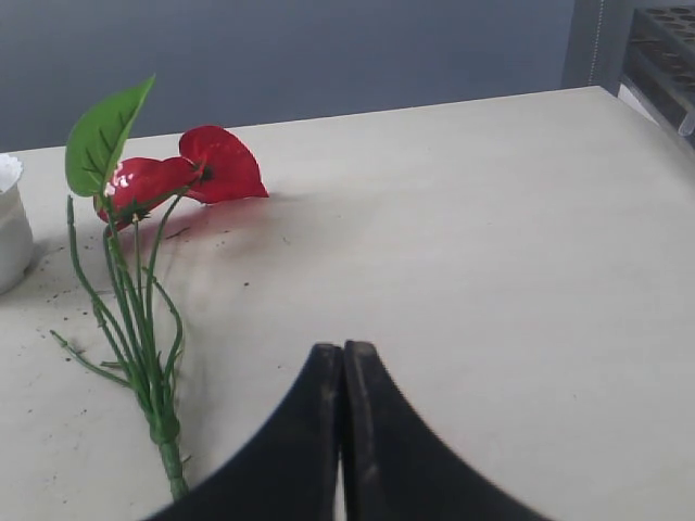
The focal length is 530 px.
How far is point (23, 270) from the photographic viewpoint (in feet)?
1.587

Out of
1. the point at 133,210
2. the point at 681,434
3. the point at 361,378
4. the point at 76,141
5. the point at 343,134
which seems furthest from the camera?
the point at 343,134

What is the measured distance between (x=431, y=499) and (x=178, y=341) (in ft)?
1.183

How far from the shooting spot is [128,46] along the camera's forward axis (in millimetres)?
880

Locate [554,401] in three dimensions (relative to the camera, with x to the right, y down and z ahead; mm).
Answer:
(127, 99, 328)

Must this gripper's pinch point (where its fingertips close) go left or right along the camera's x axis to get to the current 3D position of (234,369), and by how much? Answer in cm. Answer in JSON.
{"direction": "left", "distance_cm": 7.7}

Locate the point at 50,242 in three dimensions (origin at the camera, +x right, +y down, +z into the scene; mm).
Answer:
(-289, 4, 528)

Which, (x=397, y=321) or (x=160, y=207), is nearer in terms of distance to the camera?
(x=397, y=321)

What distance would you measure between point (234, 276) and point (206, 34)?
577 mm

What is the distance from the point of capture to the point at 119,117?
40.1 centimetres

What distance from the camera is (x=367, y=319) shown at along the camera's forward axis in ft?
1.312

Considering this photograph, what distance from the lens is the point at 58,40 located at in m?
0.864

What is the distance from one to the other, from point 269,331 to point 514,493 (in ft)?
0.643

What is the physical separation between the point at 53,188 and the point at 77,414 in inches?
14.19

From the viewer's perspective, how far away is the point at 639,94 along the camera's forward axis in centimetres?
62.8

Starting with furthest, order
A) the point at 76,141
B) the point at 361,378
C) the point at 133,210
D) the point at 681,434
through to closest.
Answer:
1. the point at 133,210
2. the point at 76,141
3. the point at 681,434
4. the point at 361,378

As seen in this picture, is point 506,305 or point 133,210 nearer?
point 506,305

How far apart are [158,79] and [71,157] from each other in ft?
1.960

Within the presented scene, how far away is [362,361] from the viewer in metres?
0.104

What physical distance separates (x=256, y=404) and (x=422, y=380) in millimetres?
109

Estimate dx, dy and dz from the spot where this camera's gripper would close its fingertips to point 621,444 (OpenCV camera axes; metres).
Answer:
(0.154, 0.083, 0.181)

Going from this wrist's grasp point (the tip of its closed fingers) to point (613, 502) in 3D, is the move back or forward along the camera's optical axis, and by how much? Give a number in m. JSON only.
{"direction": "forward", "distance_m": 0.156}

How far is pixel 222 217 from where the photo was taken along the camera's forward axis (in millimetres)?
539

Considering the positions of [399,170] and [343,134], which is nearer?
[399,170]

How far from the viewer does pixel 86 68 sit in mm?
892

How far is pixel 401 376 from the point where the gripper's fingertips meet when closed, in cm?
24.4

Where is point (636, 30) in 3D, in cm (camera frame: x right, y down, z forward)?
(34.2, -24.5, 63.6)
